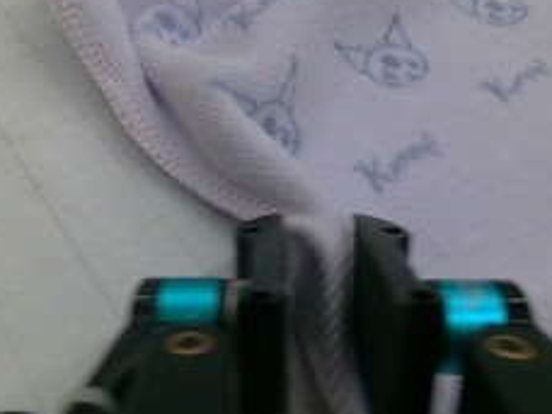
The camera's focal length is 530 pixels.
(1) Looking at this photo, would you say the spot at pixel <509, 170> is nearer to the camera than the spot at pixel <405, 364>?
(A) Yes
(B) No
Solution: B
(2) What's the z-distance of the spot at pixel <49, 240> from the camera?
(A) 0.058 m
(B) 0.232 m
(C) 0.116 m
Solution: C
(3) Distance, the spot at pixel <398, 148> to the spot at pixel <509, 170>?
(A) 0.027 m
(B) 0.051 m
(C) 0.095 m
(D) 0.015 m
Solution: A
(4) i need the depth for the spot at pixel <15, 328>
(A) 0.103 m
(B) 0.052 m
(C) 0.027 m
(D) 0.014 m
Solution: A
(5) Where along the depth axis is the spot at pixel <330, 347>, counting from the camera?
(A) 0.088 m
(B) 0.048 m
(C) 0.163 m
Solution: A
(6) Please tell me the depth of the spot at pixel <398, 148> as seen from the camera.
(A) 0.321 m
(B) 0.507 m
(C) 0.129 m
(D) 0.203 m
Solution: C
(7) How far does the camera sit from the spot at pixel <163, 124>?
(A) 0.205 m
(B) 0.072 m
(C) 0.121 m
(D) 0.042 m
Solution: C
